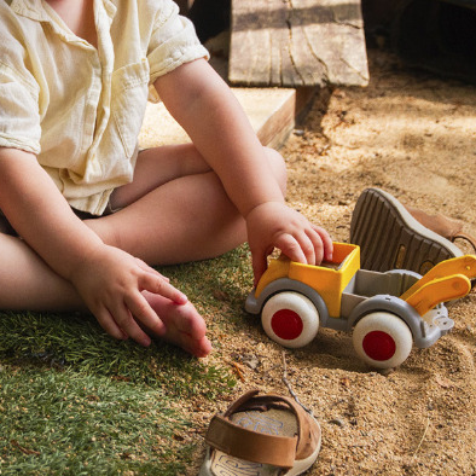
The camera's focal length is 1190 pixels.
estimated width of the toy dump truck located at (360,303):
10.5 centimetres
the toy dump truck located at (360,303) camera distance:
113.2 centimetres
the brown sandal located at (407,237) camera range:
124.9 centimetres
